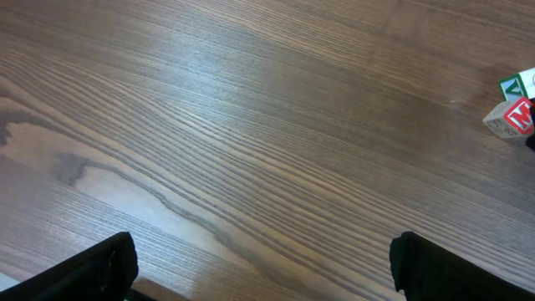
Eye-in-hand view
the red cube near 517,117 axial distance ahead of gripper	0.192 m
